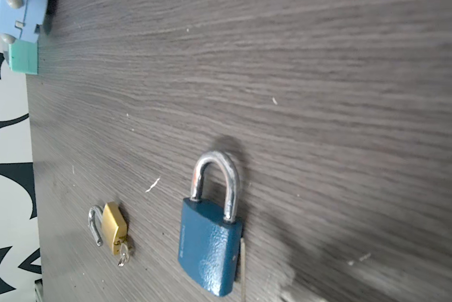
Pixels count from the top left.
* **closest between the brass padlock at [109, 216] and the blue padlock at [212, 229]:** blue padlock
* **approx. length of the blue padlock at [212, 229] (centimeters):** 6.2
